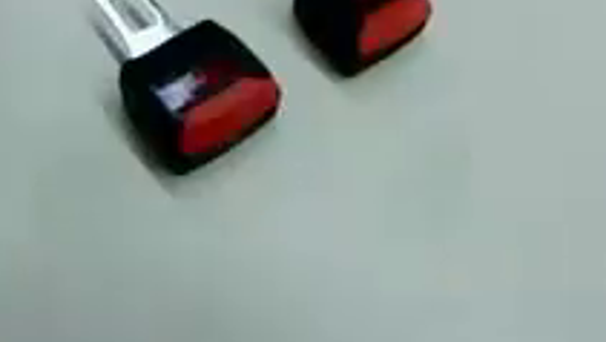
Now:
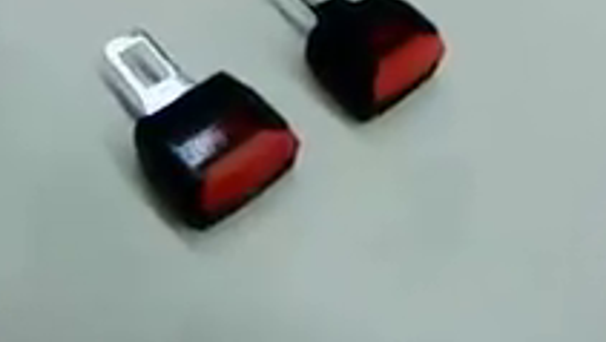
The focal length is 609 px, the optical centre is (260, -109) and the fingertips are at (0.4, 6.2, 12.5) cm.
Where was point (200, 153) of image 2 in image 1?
[182, 97]
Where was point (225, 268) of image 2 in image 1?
[207, 217]
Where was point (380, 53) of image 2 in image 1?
[367, 8]
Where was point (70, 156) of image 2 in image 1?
[60, 108]
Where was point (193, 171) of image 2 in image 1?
[174, 114]
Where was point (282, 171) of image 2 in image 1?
[264, 119]
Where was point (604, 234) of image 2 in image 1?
[596, 213]
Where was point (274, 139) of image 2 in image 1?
[256, 87]
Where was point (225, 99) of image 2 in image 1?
[210, 45]
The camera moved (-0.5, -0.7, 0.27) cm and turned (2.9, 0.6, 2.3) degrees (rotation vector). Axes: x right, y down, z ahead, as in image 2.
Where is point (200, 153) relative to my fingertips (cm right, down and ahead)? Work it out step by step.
Same point in image 1: (182, 97)
Lens distortion: too large to triangulate
Estimated depth ≈ 19.9 cm
Right of the camera ≈ -2.1 cm
Down from the camera ≈ 9.2 cm
Offset = (right, down, depth) - fingertips = (-2.1, 9.2, 19.9) - (0.4, 6.2, 12.5) = (-2.5, 3.0, 7.4) cm
Would closing now pinch that exact spot? no
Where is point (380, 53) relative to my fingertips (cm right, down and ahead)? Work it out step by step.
Same point in image 1: (367, 8)
Lens distortion: too large to triangulate
Estimated depth ≈ 24.0 cm
Right of the camera ≈ 4.9 cm
Down from the camera ≈ 6.6 cm
Offset = (right, down, depth) - fingertips = (4.9, 6.6, 24.0) - (0.4, 6.2, 12.5) = (4.5, 0.4, 11.5) cm
Would closing now pinch that exact spot? no
